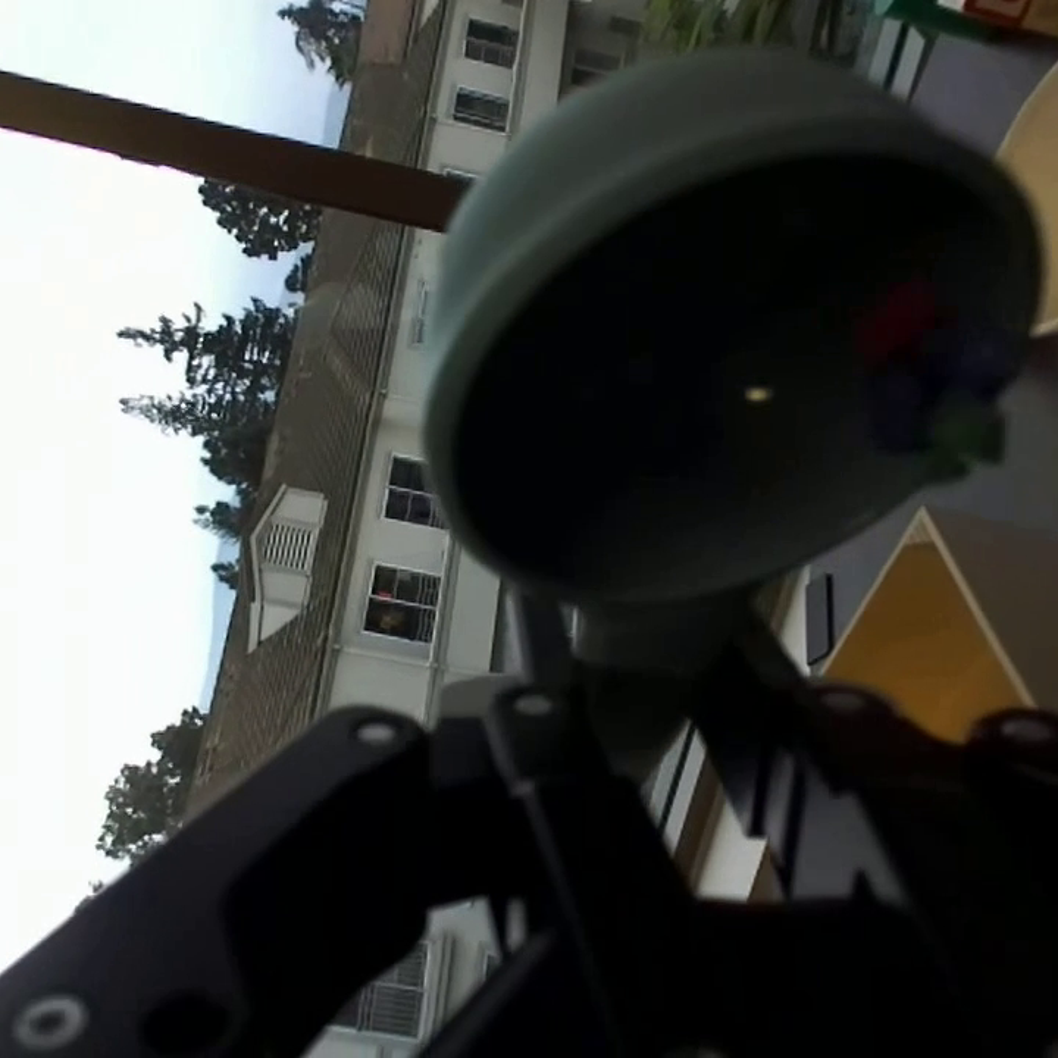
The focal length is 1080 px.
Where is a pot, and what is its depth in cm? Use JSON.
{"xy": [728, 366], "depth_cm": 12.4}
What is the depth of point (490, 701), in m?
0.132
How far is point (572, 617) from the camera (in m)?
0.146
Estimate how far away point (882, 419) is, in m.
0.116
